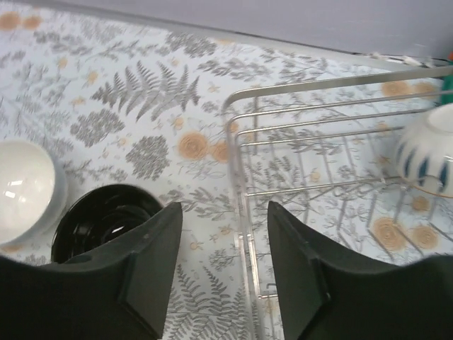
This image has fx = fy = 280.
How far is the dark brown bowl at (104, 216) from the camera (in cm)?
26.1
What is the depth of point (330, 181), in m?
0.346
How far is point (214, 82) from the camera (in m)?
0.398
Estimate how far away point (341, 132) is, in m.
0.366
